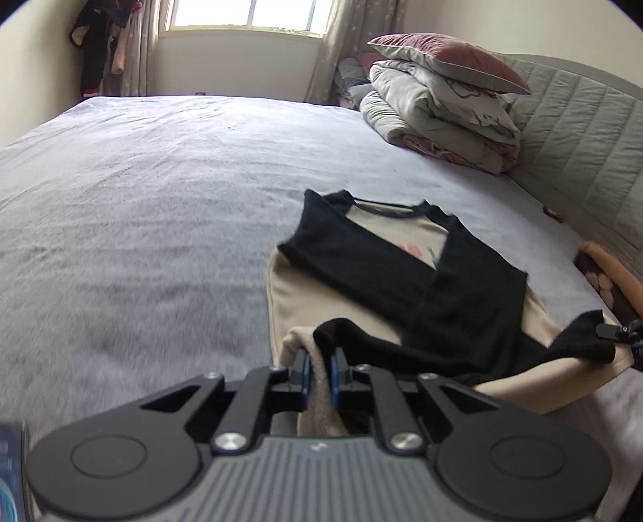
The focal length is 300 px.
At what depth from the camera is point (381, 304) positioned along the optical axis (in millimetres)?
281

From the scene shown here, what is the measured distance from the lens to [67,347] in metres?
0.18

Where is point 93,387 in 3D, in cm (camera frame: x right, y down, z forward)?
(-16.7, 7.8, 16.6)

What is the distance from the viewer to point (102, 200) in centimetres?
35.2

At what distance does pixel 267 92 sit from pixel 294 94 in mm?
234

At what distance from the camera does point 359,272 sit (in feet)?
1.04

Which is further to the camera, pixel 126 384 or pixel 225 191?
pixel 225 191

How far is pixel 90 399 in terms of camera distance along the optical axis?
158 millimetres

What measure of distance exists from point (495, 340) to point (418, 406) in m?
0.23

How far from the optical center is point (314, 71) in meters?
2.04

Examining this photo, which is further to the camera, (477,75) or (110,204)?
(477,75)

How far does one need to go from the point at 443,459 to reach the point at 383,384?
3.9 centimetres

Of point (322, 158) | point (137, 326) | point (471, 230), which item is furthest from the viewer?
point (322, 158)

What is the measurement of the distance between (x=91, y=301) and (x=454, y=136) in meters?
1.07

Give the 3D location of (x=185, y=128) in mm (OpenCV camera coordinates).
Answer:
(-372, -428, 696)

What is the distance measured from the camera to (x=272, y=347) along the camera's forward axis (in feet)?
0.76

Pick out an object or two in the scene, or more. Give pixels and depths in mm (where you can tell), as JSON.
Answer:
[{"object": "quilted headboard", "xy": [583, 133]}, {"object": "pink pillow", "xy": [450, 56], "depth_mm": 644}, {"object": "wide bed", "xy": [161, 193], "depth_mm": 390}, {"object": "beige-and-black shirt", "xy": [362, 257], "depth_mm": 345}, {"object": "grey bed cover", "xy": [141, 193], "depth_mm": 383}]

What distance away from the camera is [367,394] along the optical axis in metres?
0.09
